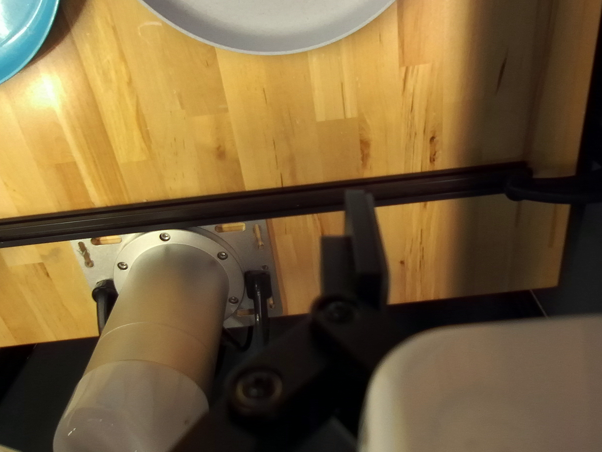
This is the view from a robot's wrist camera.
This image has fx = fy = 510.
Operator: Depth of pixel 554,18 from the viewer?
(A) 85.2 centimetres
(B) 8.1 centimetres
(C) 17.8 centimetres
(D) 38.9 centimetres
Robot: D
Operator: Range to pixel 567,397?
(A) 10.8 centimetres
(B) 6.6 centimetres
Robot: B
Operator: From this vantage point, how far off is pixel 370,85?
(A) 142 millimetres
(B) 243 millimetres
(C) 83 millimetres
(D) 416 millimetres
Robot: D
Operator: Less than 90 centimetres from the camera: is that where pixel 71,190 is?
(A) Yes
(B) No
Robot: A
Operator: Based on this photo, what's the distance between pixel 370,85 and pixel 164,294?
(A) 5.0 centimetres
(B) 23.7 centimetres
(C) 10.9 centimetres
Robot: B
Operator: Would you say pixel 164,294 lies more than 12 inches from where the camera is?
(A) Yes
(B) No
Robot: A
